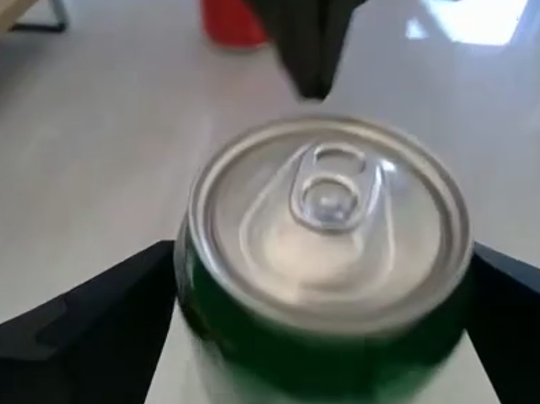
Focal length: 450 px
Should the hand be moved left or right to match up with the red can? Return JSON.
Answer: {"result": "left"}
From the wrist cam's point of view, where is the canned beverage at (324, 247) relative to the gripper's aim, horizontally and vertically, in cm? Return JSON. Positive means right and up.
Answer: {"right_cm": 0.2, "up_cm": 1.8}
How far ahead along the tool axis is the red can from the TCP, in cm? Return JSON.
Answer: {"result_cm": 25.5}
